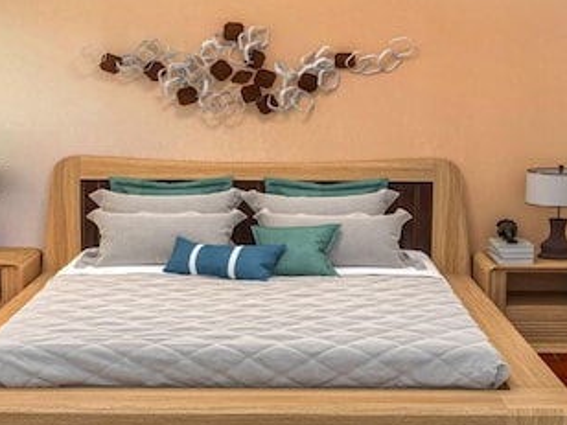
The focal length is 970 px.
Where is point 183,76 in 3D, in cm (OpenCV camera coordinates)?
(-55, -74, 533)

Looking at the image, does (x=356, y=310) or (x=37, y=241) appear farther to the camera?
(x=37, y=241)

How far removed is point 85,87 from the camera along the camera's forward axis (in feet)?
17.6

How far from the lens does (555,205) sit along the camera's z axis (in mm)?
5025

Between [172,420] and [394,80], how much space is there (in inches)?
105

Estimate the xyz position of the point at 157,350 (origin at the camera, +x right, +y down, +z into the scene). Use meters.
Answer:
(-0.46, 0.50, 3.54)

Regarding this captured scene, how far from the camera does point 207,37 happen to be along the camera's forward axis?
17.5ft

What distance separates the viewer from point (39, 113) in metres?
5.41

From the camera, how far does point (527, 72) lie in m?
5.36

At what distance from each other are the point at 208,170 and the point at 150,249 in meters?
0.71

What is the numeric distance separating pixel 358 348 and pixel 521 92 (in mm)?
2416

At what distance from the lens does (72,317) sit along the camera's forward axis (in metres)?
3.89

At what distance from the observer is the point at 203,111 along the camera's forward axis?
5.40 meters

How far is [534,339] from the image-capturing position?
5.13 meters

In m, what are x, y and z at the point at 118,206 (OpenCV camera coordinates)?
(-0.86, -0.03, 5.10)

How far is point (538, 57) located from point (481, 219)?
942 mm

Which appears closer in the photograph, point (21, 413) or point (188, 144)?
point (21, 413)

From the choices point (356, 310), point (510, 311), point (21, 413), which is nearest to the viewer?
point (21, 413)

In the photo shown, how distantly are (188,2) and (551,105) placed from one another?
2.07m

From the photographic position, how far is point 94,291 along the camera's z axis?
14.2 ft

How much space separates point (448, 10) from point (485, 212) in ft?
3.73

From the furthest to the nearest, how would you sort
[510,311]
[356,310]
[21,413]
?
[510,311], [356,310], [21,413]
